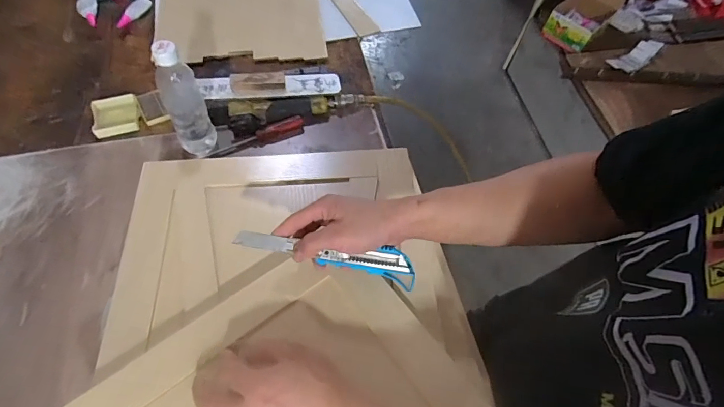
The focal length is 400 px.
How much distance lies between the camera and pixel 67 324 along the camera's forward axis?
0.524 m

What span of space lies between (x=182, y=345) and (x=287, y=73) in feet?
1.703

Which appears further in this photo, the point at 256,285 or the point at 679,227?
the point at 256,285

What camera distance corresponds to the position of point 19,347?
49.5 cm

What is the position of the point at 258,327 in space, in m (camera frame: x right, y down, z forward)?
(-0.114, 0.137, 0.438)

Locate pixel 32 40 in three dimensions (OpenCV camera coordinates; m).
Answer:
(-0.662, -0.327, 0.796)

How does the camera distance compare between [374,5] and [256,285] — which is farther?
[374,5]

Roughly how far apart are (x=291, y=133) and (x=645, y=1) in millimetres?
1894

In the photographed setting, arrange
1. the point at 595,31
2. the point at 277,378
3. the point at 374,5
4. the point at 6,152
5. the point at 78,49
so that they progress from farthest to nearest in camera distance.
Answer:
the point at 595,31 → the point at 374,5 → the point at 78,49 → the point at 6,152 → the point at 277,378

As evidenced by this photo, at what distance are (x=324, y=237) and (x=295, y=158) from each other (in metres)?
0.203

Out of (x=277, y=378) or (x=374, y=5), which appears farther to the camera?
(x=374, y=5)

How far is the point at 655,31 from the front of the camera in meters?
1.724

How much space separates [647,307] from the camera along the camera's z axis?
0.858 ft

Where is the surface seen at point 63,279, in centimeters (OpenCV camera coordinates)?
(-42.2, 10.7, 56.1)

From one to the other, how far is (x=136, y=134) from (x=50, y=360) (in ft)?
1.235

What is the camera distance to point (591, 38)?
1638 mm

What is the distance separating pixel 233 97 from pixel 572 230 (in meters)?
0.567

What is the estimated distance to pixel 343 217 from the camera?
0.424 meters

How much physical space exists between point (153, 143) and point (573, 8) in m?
1.741

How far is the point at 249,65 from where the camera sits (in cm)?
79.6

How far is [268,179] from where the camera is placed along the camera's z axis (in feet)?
1.873

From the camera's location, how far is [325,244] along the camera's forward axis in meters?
0.423

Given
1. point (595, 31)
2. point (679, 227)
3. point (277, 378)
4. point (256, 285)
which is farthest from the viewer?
point (595, 31)
